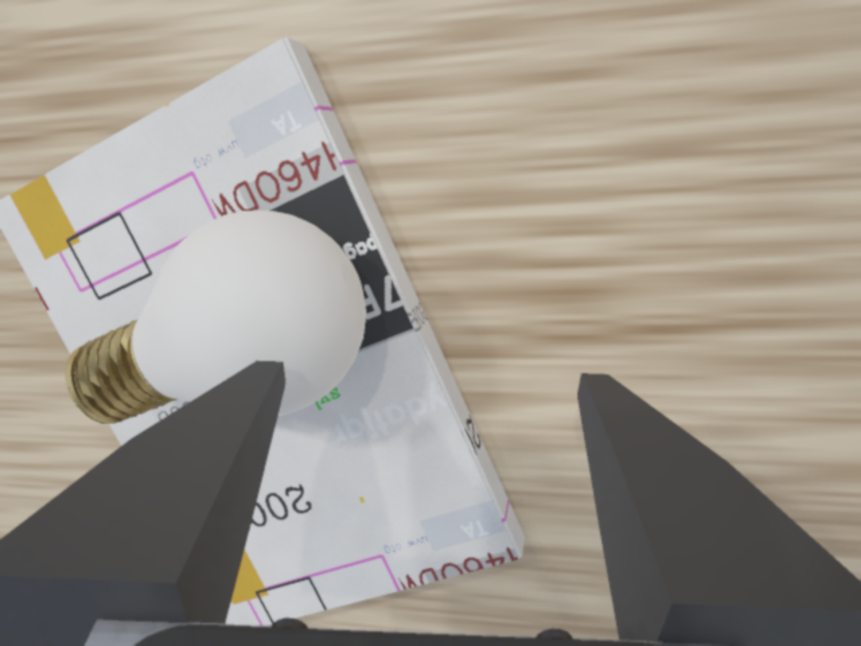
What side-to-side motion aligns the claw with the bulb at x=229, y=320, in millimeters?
46 millimeters to the left

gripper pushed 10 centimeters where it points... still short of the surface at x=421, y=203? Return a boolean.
False

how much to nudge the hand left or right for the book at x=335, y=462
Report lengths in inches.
1.3 inches to the left

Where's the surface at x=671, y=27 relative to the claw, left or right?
Right

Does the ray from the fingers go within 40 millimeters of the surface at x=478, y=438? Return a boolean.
False

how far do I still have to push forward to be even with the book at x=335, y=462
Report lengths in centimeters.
3.8 centimeters

